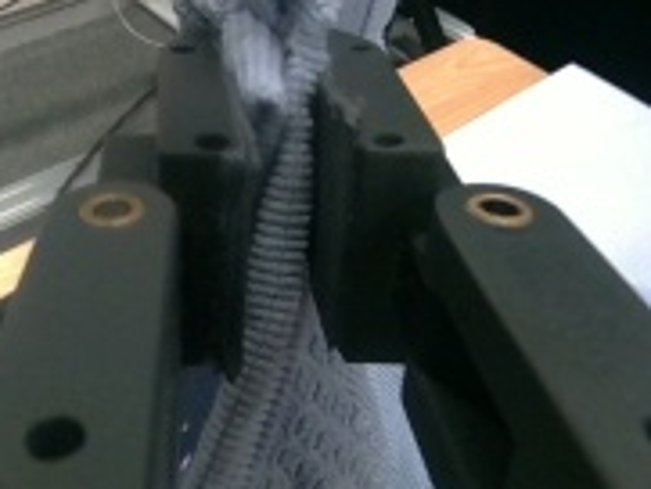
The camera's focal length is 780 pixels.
point 329,52 depth from viewpoint	4.3 in
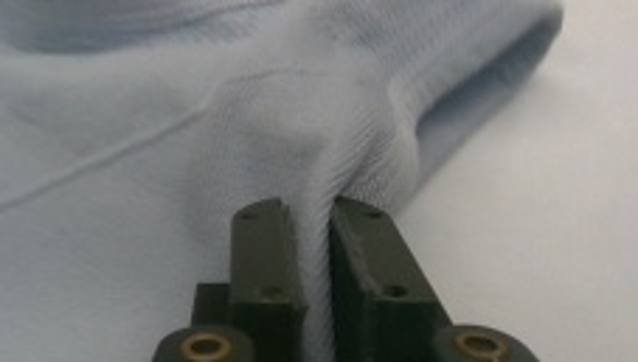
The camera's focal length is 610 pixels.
point 290,136 depth from viewpoint	4.8 in
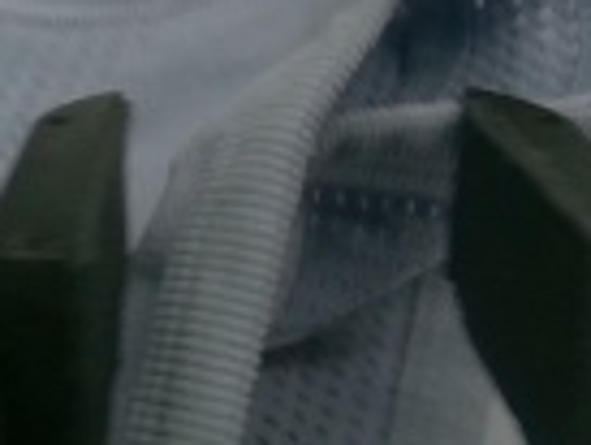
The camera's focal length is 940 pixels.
point 550,399 depth from viewpoint	3.3 in
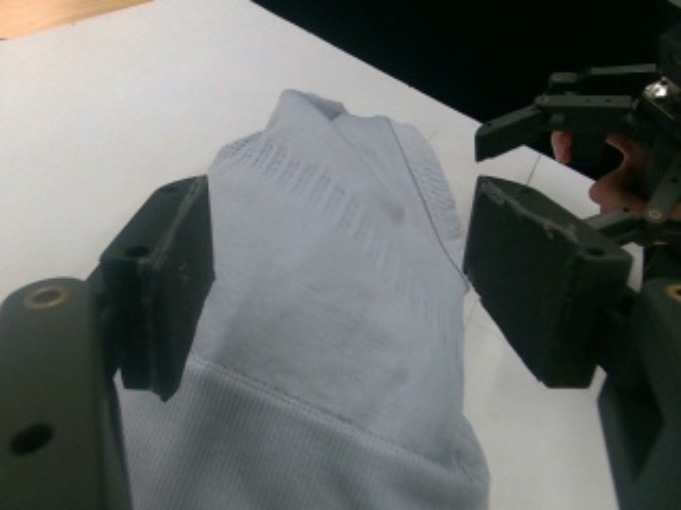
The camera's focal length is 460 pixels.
point 477,411 depth from viewpoint	9.8 in
